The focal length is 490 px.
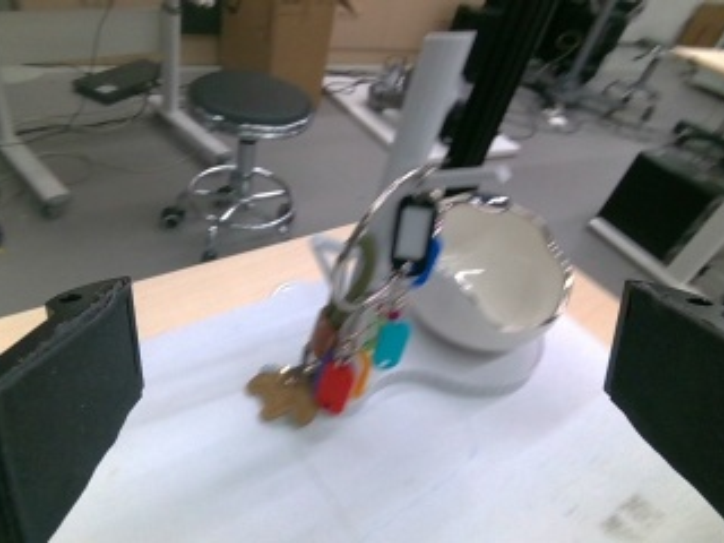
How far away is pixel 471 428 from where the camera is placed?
38.4 centimetres

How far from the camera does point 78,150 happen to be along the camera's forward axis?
1611mm

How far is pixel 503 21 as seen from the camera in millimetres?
1200

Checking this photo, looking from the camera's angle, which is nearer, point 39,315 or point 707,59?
point 39,315

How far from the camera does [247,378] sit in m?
0.361

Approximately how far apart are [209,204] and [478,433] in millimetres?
1234

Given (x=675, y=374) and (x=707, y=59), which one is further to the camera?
(x=707, y=59)

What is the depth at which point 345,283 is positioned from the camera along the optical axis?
11.40 inches

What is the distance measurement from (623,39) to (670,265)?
2693mm

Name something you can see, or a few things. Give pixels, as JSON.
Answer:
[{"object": "large wire ring", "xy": [376, 243]}]

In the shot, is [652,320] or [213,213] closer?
[652,320]

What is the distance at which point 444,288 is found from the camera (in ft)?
1.225

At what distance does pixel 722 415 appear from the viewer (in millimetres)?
74

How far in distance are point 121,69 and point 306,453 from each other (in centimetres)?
223.7

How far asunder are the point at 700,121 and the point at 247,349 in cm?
430.4

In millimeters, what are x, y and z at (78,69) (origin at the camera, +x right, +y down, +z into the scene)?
(-1252, -895, 2048)

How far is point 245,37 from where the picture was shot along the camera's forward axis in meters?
2.157

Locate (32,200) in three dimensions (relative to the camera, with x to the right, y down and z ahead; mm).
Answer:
(-974, -211, 1365)
